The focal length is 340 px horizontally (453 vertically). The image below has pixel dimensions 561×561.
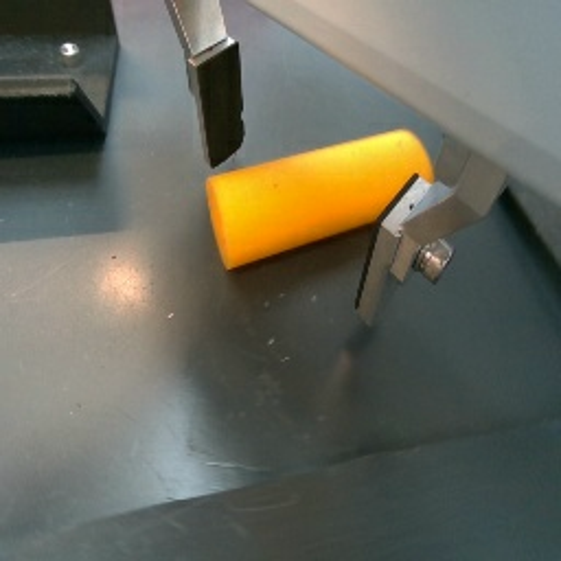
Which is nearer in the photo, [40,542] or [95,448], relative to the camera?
[40,542]

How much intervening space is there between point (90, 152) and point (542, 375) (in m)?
0.22

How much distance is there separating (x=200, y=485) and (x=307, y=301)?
66mm

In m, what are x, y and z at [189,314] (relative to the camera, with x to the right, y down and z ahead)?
(-0.033, 0.010, 0.134)

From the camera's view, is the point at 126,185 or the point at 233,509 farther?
the point at 126,185

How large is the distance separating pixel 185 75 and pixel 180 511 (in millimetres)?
192

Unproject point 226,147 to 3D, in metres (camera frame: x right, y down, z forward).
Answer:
(-0.023, -0.048, 0.165)

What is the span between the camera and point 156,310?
13.4 centimetres

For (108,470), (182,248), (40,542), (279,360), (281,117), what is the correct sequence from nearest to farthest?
(40,542) < (108,470) < (279,360) < (182,248) < (281,117)

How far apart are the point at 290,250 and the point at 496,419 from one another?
3.66 inches

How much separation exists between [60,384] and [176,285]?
0.158 feet

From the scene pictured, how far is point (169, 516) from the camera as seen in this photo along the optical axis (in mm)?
88

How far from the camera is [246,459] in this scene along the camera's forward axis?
11.1 centimetres

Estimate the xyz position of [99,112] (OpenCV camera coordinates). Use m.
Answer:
(-0.092, -0.066, 0.179)

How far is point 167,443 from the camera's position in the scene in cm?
11.1

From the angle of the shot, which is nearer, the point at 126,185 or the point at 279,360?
the point at 279,360

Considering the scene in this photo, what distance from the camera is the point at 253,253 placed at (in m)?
0.14

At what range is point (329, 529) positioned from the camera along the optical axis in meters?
0.08

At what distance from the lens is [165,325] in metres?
0.13

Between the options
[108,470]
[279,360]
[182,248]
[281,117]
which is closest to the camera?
[108,470]

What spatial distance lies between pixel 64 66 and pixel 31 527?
18.4cm

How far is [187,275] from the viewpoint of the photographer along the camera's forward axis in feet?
0.47

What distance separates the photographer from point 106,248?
146mm
